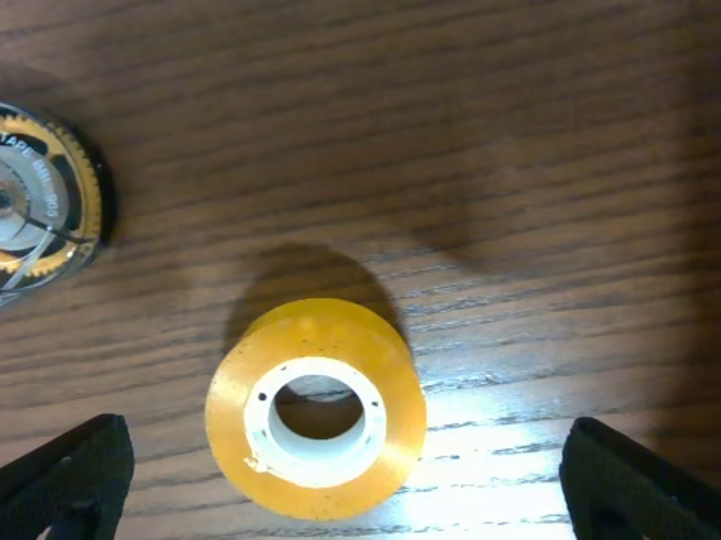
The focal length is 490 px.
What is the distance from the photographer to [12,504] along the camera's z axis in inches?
2.45

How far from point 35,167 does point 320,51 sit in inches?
3.00

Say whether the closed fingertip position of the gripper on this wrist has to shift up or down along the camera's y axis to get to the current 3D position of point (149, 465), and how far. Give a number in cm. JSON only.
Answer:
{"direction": "down", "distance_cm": 2.5}

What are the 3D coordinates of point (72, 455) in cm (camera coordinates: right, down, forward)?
(-4.6, 3.0, 7.6)

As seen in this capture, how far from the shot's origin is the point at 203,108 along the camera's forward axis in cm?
12.3

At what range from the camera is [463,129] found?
125 millimetres

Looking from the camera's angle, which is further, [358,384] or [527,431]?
[527,431]

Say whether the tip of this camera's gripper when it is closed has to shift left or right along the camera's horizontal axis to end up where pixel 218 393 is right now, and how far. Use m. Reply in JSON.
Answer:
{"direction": "left", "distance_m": 0.031}

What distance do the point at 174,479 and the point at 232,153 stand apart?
98mm

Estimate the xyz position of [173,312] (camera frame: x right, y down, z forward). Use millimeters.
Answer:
(-52, 12, 134)

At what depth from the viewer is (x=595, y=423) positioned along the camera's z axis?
91mm

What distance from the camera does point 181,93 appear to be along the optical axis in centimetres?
12.3

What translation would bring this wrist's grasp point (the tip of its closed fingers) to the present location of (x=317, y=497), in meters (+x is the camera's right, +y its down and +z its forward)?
(-0.007, 0.024, 0.029)

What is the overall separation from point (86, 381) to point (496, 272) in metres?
0.120

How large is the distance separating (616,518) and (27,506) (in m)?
0.091

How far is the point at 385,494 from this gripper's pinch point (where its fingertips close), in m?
0.039

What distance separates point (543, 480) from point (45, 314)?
152mm

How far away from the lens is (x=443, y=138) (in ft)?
0.412

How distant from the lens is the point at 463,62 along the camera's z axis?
0.122 metres

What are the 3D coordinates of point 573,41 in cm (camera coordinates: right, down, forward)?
(5.2, -5.6, 12.1)

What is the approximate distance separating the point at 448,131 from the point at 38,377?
13.5 centimetres

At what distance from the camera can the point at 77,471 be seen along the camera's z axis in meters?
0.077

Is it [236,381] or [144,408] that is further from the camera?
[144,408]

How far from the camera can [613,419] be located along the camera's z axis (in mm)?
141
